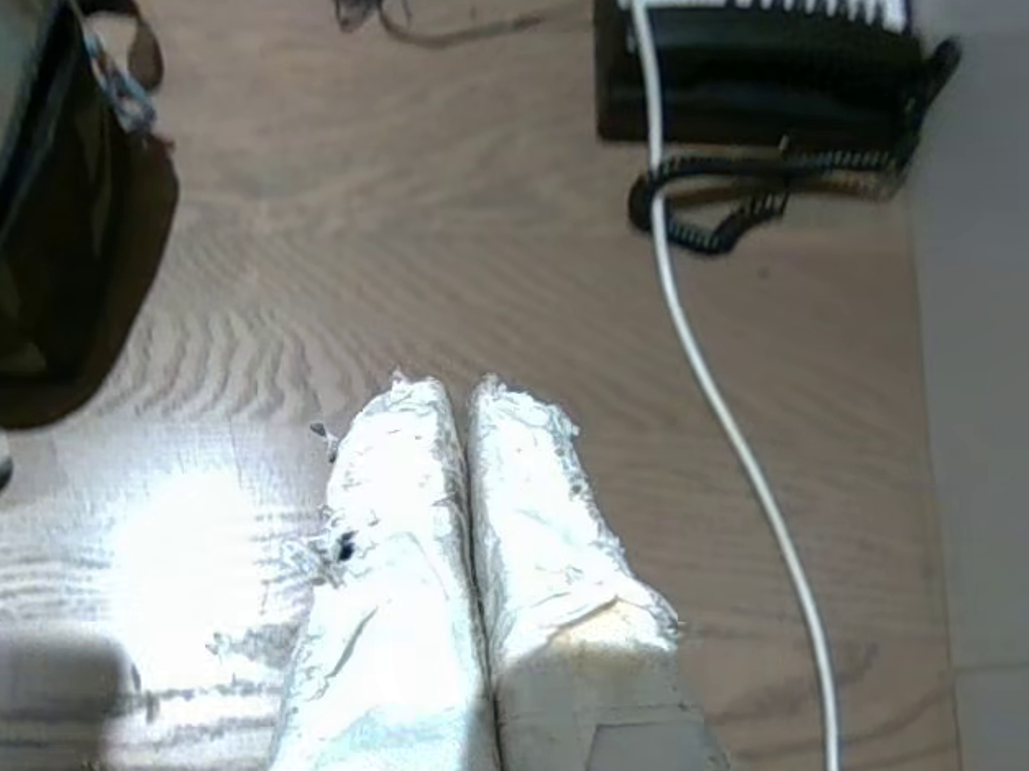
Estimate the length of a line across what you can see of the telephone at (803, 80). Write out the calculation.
Actual span ≈ 22.0 cm
Edge pixels: (596, 80), (946, 80)
Apparent span = 946 - 596 = 350 px
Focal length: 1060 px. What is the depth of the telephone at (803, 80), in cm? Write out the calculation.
Depth = focal length × actual span / apparent span = 1060 × 22.0 / 350 = 66.6 cm
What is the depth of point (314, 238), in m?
0.72
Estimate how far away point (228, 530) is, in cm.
67.6
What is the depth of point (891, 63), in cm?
67.2
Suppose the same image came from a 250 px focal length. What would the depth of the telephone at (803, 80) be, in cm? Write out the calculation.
Depth = focal length × actual span / apparent span = 250 × 22.0 / 350 = 15.7 cm
